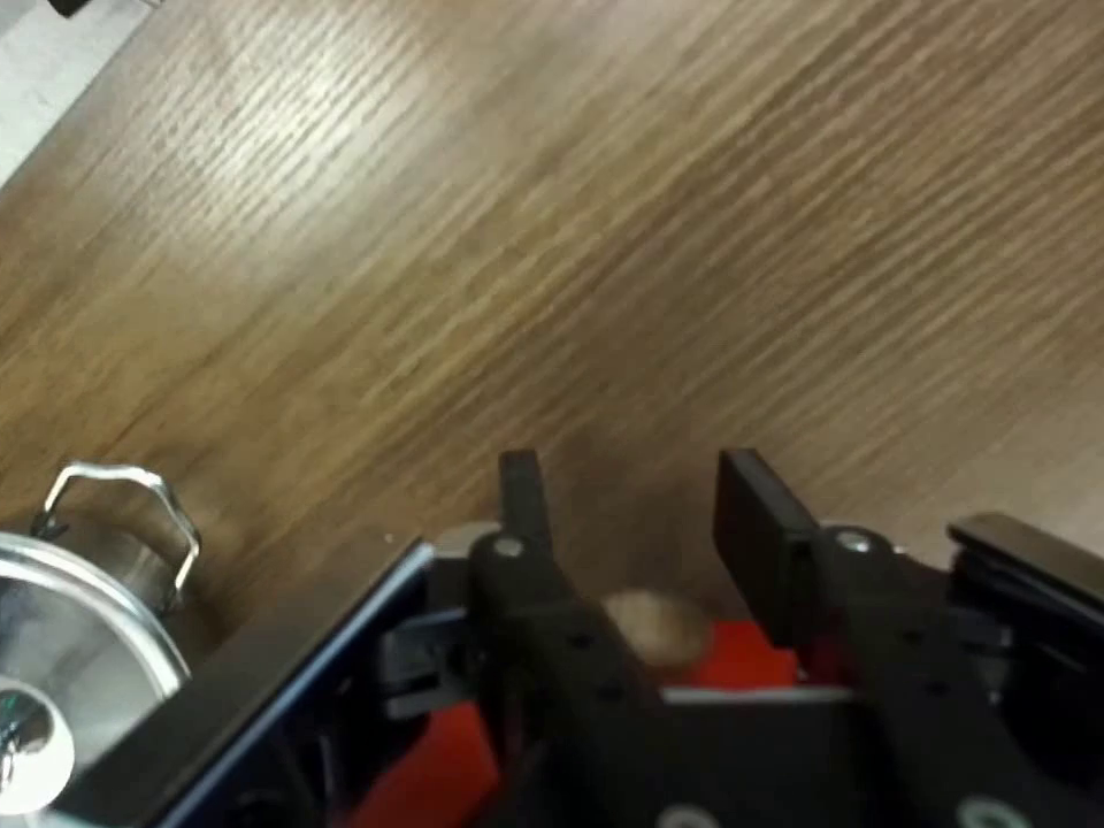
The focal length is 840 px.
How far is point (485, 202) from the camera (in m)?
0.194
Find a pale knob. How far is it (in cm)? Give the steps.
Position in the image: (659, 627)
Opposite edges: (636, 589), (696, 664)
Size in the image = √((696 − 636)² + (664 − 589)²) = 96 px
True size ≈ 2.5 cm
Depth = focal length × true size / size in the image = 840 × 2.5 / 96 = 21.9 cm
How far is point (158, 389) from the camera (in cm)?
21.3
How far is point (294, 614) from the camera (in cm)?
10.9
